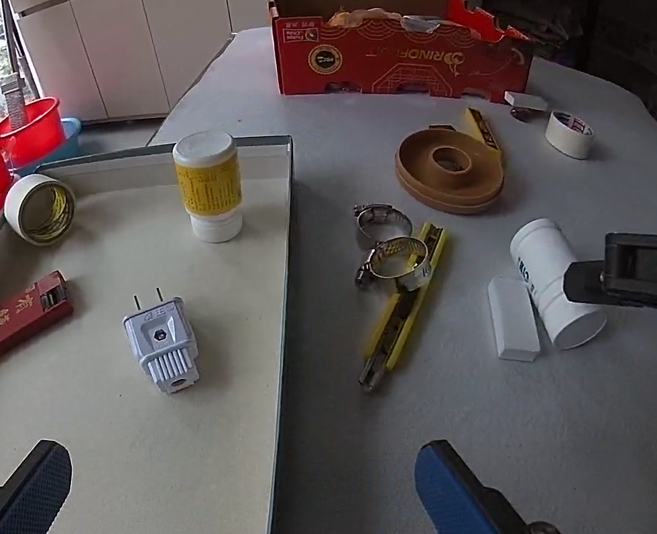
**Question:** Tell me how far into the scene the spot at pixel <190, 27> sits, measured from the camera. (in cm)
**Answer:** 113.7 centimeters

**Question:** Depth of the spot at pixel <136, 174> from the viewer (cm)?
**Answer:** 28.3 centimeters

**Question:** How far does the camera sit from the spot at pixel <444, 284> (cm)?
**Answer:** 24.1 centimeters

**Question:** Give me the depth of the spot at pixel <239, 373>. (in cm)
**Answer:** 18.9 centimeters

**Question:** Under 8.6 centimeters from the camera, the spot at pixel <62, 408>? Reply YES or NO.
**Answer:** NO

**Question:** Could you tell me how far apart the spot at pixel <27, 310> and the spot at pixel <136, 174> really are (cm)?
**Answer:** 13.5 centimeters

